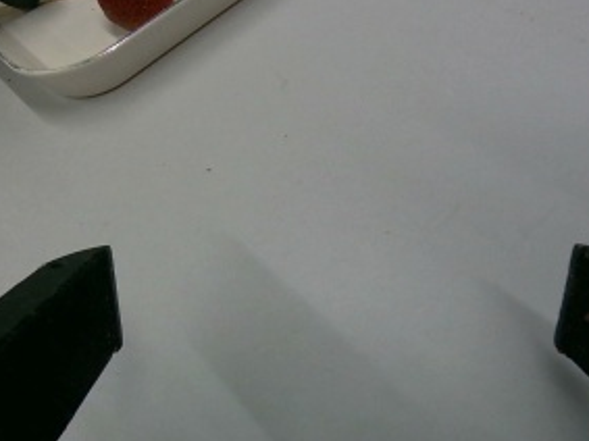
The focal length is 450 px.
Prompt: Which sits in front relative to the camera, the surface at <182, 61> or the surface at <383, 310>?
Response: surface at <383, 310>

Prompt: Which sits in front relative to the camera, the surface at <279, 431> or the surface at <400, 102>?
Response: surface at <279, 431>

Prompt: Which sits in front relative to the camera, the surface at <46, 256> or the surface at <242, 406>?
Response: surface at <242, 406>

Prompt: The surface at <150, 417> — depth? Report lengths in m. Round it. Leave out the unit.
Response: 0.11

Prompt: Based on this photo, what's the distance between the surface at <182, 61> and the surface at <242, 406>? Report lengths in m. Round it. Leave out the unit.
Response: 0.13

